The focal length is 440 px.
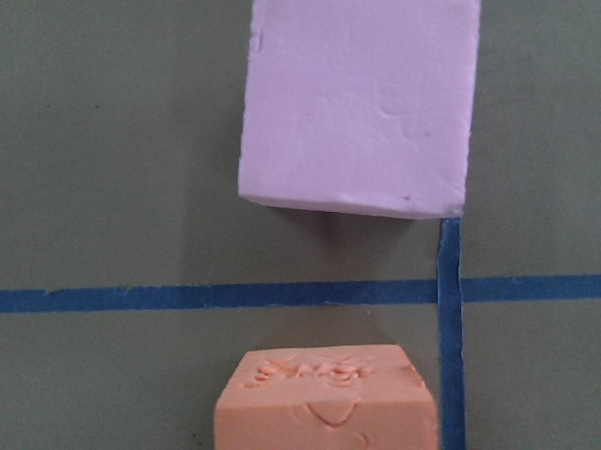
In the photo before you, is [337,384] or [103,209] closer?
[337,384]

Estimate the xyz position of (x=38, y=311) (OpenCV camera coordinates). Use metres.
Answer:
(-0.108, 0.035, 0.179)

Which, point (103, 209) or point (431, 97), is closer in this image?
point (431, 97)

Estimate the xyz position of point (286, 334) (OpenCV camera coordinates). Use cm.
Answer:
(-0.6, 4.3, 17.7)

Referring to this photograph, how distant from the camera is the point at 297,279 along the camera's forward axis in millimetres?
177

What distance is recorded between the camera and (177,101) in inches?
7.03

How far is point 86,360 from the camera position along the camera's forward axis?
17.9cm

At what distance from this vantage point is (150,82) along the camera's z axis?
7.05 inches

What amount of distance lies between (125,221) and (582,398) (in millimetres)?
197

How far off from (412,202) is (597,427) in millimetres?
134

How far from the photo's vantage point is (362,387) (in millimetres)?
127

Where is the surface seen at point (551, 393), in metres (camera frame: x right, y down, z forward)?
(0.100, 0.066, 0.173)

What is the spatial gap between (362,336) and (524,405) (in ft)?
0.23

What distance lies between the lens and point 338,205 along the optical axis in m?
0.13

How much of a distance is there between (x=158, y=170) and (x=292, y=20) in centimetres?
8.7

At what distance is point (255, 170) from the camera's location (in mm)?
122

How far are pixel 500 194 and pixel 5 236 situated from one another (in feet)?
0.67

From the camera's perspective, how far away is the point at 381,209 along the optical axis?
0.12m

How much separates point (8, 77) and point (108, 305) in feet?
0.34

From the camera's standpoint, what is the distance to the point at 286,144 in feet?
0.40

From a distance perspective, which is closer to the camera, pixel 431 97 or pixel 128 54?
pixel 431 97
